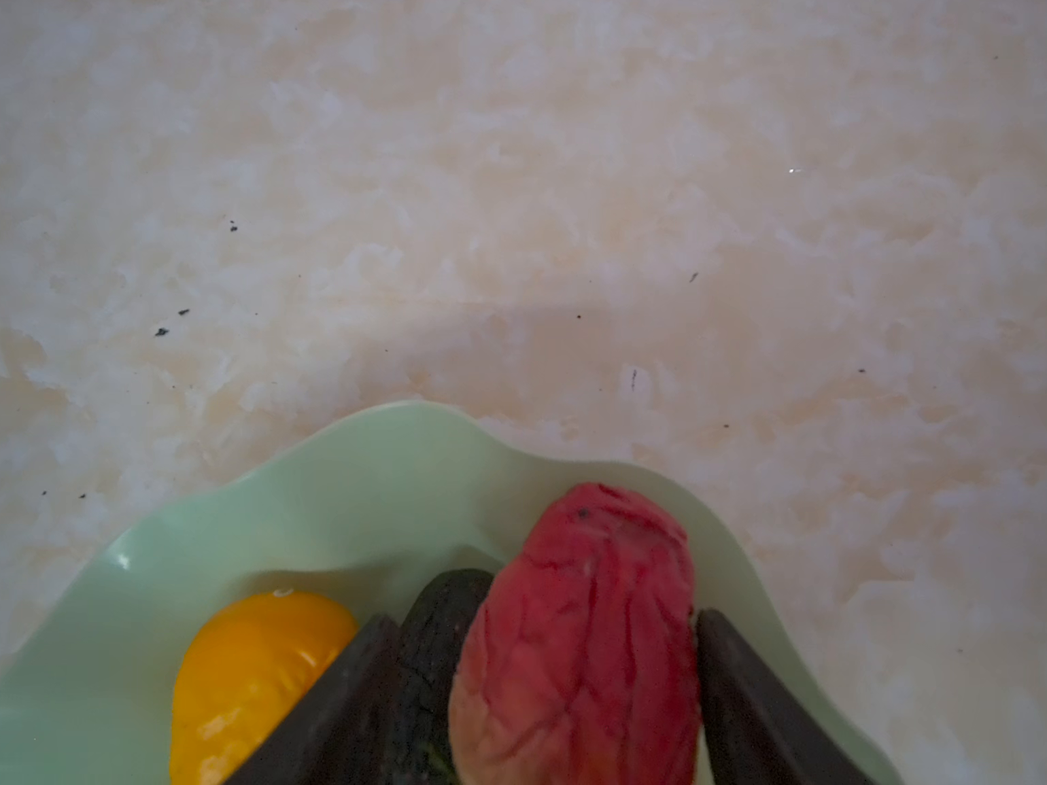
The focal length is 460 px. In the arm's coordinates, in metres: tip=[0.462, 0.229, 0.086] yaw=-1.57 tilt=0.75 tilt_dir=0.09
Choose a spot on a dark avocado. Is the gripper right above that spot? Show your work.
Dark avocado: at (440, 625)
Going straight down, the gripper lands at: (535, 638)
Offset right in the picture ≈ -0.028 m
Offset up in the picture ≈ -0.004 m
Picture right, in the arm's axes = (cos(yaw), sin(yaw)) = (cos(-1.57), sin(-1.57)) = (0.001, -1.000)
Picture up, in the arm's axes = (-sin(yaw), cos(yaw)) = (1.000, 0.001)
Move = offset right × picture right + offset up × picture up = -0.028 × (0.001, -1.000) + (-0.004) × (1.000, 0.001) = (-0.004, 0.028) m
Goal = tip + move = (0.462, 0.229) + (-0.004, 0.028) = (0.458, 0.257) m
Distance to move = √((-0.004)² + 0.028²) = 0.028 m
Lined up (within 0.02 m)? 0.028 ≥ 0.02, so no
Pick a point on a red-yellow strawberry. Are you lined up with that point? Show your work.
Red-yellow strawberry: at (588, 625)
Going straight down, the gripper lands at: (535, 638)
Offset right in the picture ≈ 0.011 m
Offset up in the picture ≈ 0.005 m
Picture right, in the arm's axes = (cos(yaw), sin(yaw)) = (cos(-1.57), sin(-1.57)) = (0.001, -1.000)
Picture up, in the arm's axes = (-sin(yaw), cos(yaw)) = (1.000, 0.001)
Move = offset right × picture right + offset up × picture up = 0.011 × (0.001, -1.000) + 0.005 × (1.000, 0.001) = (0.005, -0.011) m
Goal = tip + move = (0.462, 0.229) + (0.005, -0.011) = (0.467, 0.218) m
Distance to move = √(0.005² + (-0.011)²) = 0.012 m
Lined up (within 0.02 m)? 0.012 < 0.02, so yes
